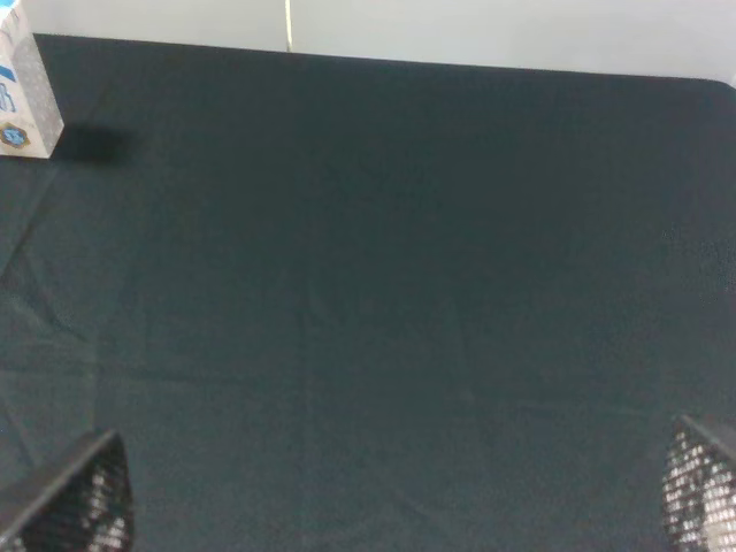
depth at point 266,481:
36.0 cm.
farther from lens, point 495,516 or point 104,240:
Point 104,240.
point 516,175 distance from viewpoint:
52.7 cm.
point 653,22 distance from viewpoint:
62.0 cm.
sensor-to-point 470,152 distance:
54.3 cm.
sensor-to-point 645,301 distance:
45.2 cm.
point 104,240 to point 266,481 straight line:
20.5 cm.
